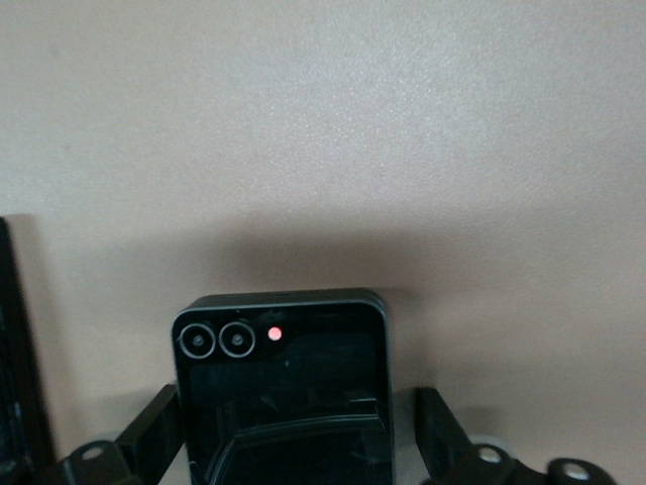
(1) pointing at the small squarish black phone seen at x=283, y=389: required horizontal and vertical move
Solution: Left 0.1 inches, then up 0.8 inches
